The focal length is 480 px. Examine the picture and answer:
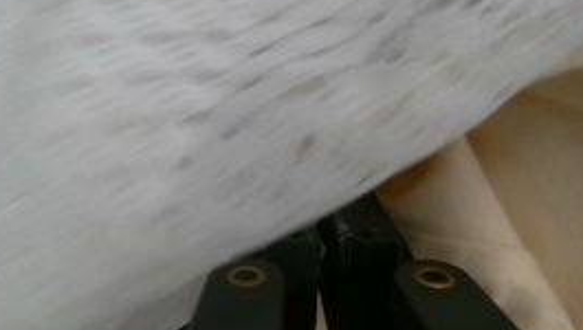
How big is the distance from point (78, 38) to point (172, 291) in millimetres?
70

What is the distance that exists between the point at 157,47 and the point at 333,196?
6.0cm

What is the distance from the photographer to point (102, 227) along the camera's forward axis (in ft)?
0.344

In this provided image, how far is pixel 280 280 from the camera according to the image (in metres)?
0.071

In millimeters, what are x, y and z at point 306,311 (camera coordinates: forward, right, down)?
(80, 3, 25)

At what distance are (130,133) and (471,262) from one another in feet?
0.278

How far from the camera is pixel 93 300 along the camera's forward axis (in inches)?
4.08

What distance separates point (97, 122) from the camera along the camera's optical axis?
0.113 meters

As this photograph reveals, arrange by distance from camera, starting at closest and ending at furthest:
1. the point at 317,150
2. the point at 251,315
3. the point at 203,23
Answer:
the point at 251,315, the point at 317,150, the point at 203,23

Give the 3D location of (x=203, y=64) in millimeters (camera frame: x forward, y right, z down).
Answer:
(116, -21, -24)

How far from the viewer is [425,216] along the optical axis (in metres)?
0.114

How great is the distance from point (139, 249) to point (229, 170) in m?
0.027

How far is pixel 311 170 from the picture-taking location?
0.325 ft

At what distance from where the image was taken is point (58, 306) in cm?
10.3

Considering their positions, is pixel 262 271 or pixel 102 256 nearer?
pixel 262 271

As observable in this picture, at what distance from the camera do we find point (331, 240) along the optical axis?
0.084 m

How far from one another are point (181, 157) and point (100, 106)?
2.5cm

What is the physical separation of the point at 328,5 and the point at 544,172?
7.5 cm

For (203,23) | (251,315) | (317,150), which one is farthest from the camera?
(203,23)

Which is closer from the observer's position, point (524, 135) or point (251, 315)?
point (251, 315)

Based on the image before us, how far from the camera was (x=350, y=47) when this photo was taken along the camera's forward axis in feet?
0.349

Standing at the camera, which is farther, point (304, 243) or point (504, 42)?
point (504, 42)

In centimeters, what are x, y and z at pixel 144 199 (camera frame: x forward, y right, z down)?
(10.6, -3.4, 0.8)
